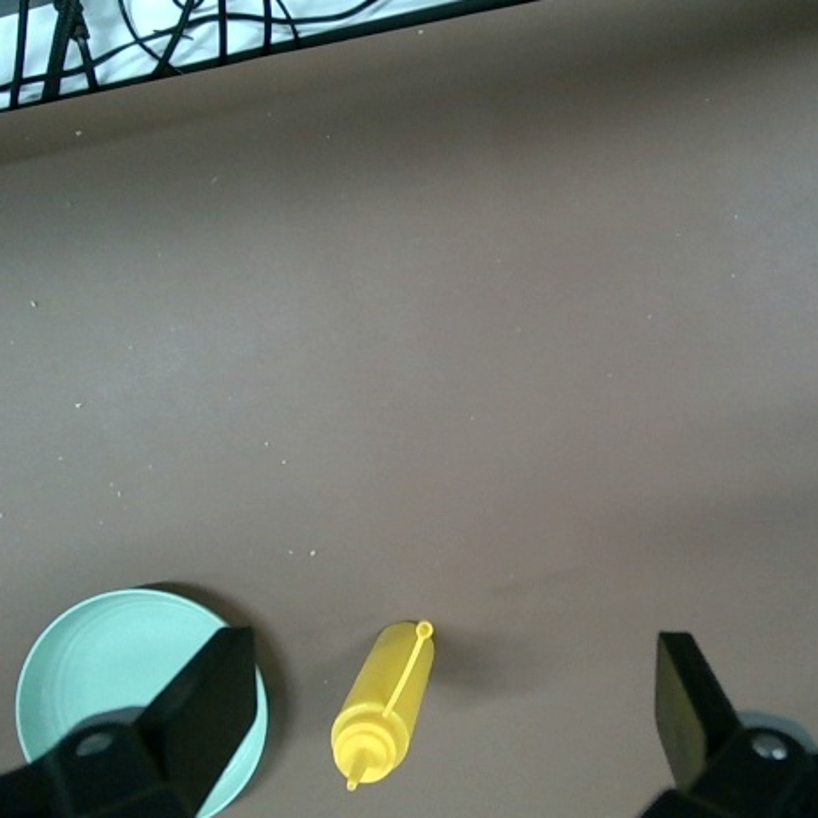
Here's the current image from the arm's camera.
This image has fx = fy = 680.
**Question:** how wide the yellow plastic squeeze bottle seen at column 372, row 728 is (mm)?
**Answer:** 44 millimetres

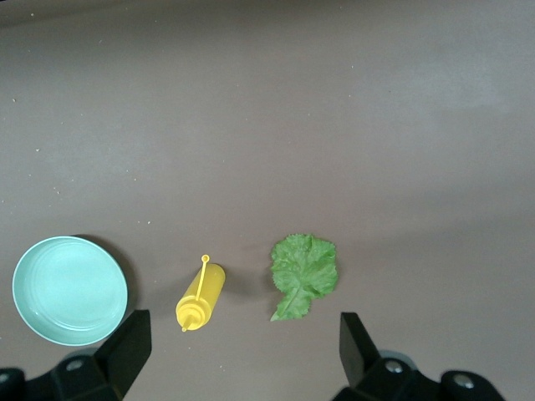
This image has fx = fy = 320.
**Question:** how wide the mint-green plate seen at column 69, row 284 is (mm)?
**Answer:** 198 millimetres

